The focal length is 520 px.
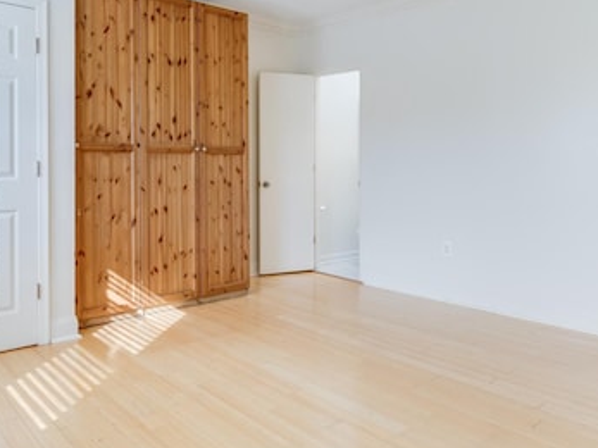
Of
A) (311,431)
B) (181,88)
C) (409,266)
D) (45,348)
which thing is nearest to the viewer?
(311,431)

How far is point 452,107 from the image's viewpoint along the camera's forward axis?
14.4ft

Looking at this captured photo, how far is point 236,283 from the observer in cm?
465

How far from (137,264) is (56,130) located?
3.84ft

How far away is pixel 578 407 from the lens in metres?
2.60

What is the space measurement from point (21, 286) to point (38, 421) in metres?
1.14

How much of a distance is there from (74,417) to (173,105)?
2.47 m

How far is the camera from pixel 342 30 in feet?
17.2

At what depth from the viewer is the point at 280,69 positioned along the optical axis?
5.55 metres

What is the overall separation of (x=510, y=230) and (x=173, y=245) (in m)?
2.65

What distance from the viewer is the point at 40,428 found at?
222 cm

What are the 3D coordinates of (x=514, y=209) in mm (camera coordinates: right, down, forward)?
(1643, -122, 4080)

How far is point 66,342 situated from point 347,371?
5.99ft

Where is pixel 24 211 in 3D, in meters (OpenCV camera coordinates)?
(-1.72, -0.08, 3.12)

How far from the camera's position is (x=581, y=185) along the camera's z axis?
373 cm

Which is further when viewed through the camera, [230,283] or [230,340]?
[230,283]

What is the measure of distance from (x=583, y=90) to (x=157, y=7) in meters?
3.13

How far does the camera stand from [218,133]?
14.4ft

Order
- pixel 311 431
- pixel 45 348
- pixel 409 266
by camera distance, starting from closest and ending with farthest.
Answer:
pixel 311 431, pixel 45 348, pixel 409 266

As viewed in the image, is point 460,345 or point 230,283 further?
point 230,283

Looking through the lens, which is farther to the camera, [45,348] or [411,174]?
[411,174]

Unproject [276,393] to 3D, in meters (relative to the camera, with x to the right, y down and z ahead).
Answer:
(-0.12, 0.85, 2.64)

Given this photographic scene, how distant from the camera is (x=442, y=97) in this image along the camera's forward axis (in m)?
4.45
